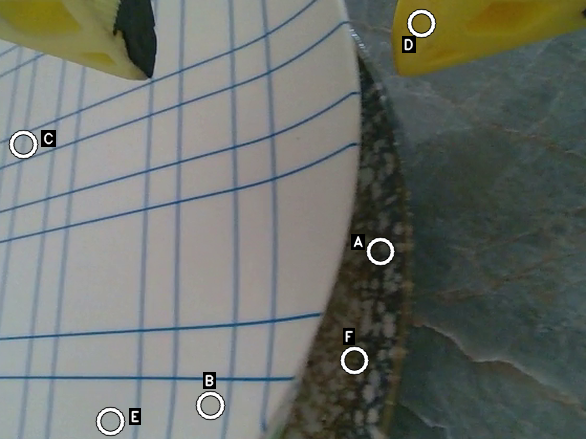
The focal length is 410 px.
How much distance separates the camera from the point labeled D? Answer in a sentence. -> In camera coordinates, the point labeled D has a depth of 3.2 inches.
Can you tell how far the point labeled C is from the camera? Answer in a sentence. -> In camera coordinates, the point labeled C has a depth of 7.1 inches.
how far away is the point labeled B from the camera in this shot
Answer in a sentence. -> The point labeled B is at a depth of 4.8 inches.
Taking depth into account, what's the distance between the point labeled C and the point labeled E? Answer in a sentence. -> The real-world distance between the point labeled C and the point labeled E is approximately 5.0 inches.
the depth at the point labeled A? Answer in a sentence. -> In this image, the depth of the point labeled A is roughly 3.9 inches.
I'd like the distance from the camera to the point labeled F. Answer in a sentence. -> The point labeled F is at a depth of 3.9 inches.
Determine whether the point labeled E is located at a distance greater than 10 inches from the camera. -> No.
